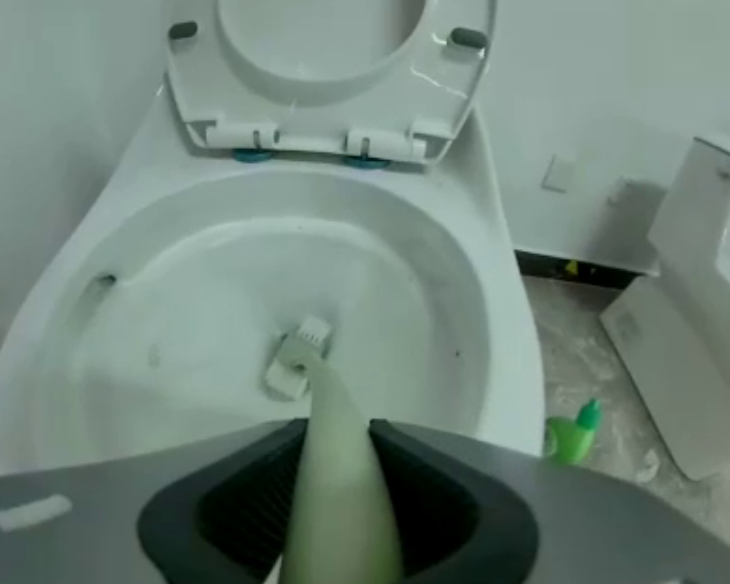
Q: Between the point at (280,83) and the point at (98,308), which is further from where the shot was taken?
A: the point at (280,83)
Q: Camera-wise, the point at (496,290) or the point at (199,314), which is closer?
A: the point at (496,290)
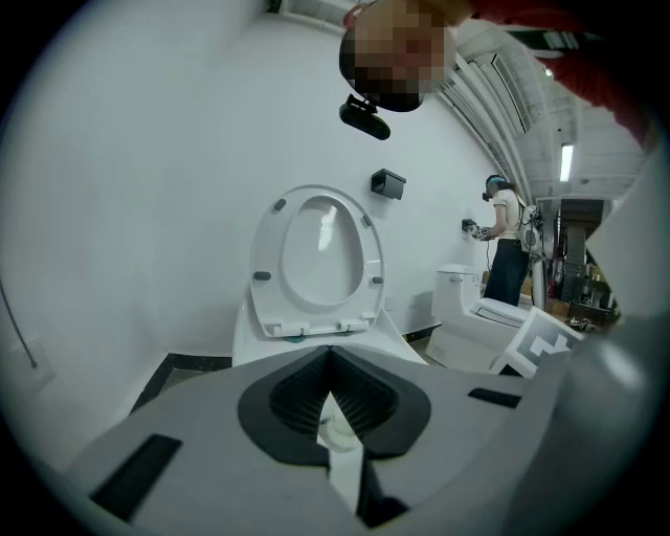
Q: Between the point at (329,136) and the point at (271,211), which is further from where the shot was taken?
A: the point at (329,136)
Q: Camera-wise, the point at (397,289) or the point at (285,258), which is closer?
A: the point at (285,258)
